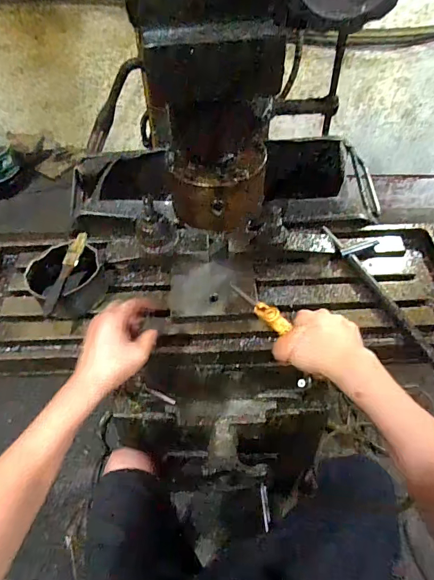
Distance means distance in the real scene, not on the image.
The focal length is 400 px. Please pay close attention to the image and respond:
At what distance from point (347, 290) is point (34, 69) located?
1585mm

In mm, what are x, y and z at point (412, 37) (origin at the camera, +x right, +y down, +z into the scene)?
(680, -877, 1471)

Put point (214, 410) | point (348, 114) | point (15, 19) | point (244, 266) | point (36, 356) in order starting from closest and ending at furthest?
1. point (36, 356)
2. point (244, 266)
3. point (214, 410)
4. point (15, 19)
5. point (348, 114)

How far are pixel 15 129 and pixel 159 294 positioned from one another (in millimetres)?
1530

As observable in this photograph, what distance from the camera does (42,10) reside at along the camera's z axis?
142.4cm

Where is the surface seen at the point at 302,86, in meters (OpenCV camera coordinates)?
(0.324, -0.769, 1.577)

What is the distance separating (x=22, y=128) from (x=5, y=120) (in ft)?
0.233

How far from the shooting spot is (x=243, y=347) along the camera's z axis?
1.877 feet

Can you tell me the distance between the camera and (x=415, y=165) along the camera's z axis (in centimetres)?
188.5

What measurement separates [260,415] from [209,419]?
8.8cm

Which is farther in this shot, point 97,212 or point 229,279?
point 97,212

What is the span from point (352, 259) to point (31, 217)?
4.659 ft

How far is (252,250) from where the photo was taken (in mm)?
644

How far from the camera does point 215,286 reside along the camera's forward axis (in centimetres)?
61.7

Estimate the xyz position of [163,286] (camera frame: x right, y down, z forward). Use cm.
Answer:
(-8.7, -0.6, 64.9)

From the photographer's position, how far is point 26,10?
1.418m

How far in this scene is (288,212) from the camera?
70.5cm

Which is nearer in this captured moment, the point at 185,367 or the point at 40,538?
the point at 185,367

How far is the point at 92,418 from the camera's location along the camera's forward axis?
1293mm

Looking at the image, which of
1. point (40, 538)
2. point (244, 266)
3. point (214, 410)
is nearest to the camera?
point (244, 266)

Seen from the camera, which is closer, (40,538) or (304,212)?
(304,212)

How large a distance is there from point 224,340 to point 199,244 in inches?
6.18

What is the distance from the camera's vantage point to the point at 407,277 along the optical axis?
64.3 cm
